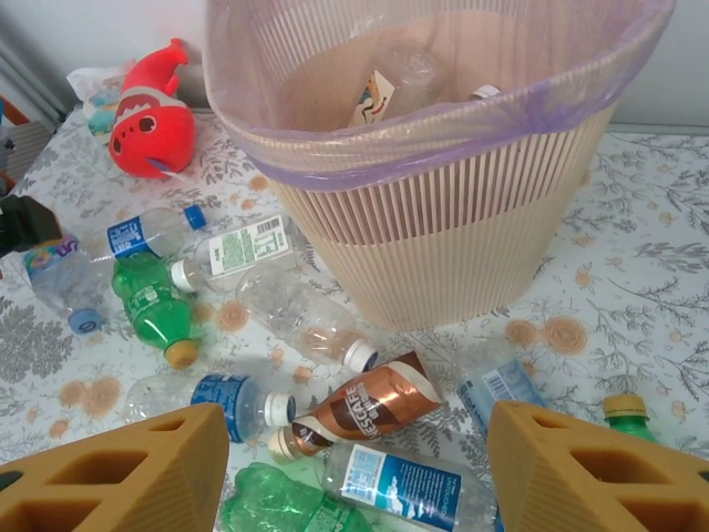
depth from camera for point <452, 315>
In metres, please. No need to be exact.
about 0.43m
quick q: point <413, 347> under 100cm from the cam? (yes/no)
yes
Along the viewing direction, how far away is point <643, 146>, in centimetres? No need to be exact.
about 51cm
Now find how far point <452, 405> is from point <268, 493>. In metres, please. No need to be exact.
about 0.18m
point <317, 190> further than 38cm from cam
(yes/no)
no
